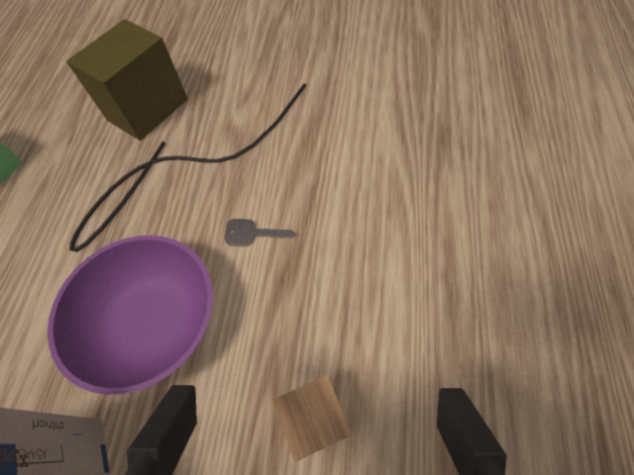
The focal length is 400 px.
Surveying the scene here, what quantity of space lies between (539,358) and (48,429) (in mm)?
246

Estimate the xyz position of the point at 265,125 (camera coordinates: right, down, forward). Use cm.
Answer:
(-4.0, -8.7, 31.2)

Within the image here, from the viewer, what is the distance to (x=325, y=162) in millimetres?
293

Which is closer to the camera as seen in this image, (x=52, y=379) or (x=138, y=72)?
(x=52, y=379)

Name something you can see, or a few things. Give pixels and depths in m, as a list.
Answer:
- bowl (130, 315): 0.240 m
- block (130, 78): 0.274 m
- key (250, 232): 0.264 m
- cube (311, 418): 0.188 m

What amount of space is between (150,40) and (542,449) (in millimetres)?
344

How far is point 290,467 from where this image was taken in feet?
0.669

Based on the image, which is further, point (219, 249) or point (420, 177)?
point (420, 177)

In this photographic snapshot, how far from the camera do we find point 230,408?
0.218 m

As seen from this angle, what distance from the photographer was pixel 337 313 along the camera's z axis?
240mm

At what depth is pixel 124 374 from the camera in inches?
8.55

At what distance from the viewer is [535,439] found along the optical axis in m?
0.206

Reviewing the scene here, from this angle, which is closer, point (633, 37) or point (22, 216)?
point (22, 216)

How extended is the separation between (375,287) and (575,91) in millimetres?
233

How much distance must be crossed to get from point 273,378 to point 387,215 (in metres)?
0.127

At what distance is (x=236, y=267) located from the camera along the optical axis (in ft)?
0.842

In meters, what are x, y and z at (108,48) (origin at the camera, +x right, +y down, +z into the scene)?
(-0.143, -0.129, 0.275)

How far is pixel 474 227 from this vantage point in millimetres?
264
